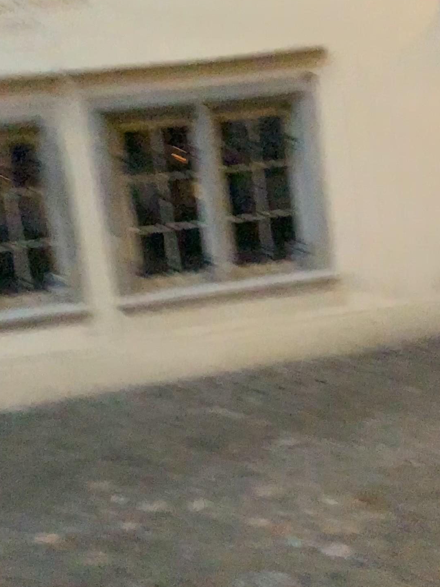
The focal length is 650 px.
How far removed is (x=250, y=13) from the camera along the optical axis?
4.83m

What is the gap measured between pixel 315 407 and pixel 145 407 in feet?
4.15

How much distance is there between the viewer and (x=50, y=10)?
464 centimetres

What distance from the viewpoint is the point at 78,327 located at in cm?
501

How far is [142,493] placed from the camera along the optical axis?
312 centimetres

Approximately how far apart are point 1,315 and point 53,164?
3.91 feet

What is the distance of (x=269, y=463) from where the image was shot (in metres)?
3.30

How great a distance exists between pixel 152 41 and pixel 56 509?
332 cm

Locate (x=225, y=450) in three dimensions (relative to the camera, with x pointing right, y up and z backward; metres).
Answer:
(0.03, -0.84, -3.49)

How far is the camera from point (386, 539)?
2.44 m

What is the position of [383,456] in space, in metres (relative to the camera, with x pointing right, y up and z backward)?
(0.78, -0.78, -3.11)

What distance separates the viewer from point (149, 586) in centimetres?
237

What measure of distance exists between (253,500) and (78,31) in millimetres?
3506

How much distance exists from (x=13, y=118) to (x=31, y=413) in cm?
220

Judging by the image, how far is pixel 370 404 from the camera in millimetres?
3960

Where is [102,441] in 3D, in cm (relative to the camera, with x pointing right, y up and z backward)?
(-68, -86, -380)

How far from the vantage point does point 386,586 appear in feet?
6.91
